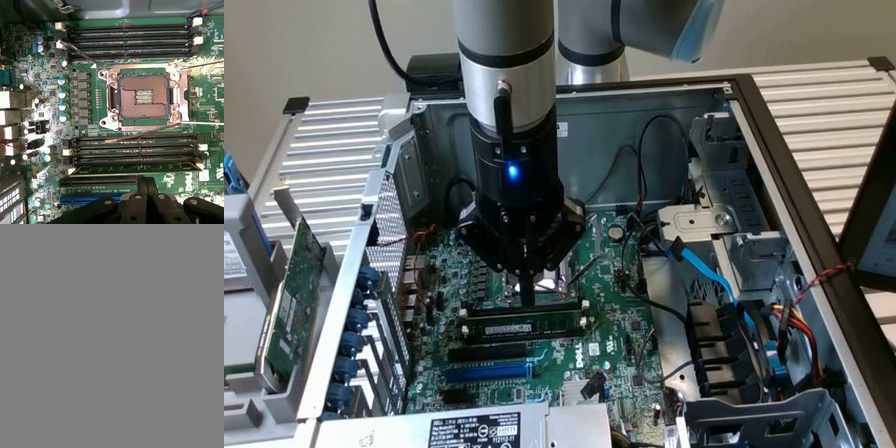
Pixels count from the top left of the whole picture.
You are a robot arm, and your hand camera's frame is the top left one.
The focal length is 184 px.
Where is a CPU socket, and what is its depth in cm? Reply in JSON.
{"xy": [143, 97], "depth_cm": 21.3}
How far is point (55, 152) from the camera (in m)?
0.21
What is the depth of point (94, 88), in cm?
21.3
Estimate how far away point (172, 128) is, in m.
0.21
